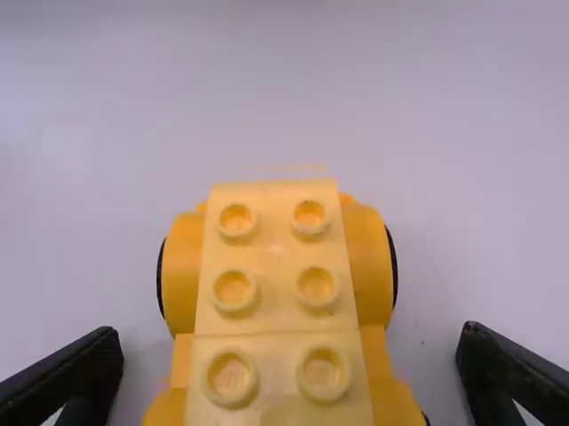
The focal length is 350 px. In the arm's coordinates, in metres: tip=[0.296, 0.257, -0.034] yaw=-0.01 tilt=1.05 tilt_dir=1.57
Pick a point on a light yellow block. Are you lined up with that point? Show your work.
Light yellow block: pixel (269, 231)
Where the gripper would land, going straight down: (288, 344)
Gap right in the picture ~ -0.003 m
Gap up in the picture ~ 0.017 m
Picture right, in the arm's axes = (cos(yaw), sin(yaw)) = (cos(-0.01), sin(-0.01)) = (1.000, -0.010)
Picture up, in the arm's axes = (-sin(yaw), cos(yaw)) = (0.010, 1.000)
Move = gap right * picture right + gap up * picture up = -0.003 * (1.000, -0.010) + 0.017 * (0.010, 1.000) = (-0.003, 0.017) m
New position = tip + move = (0.296, 0.257) + (-0.003, 0.017) = (0.293, 0.274) m
Distance to move = sqrt((-0.003)**2 + 0.017**2) = 0.017 m
Lined up (within 0.02 m)? 0.017 < 0.02, so yes
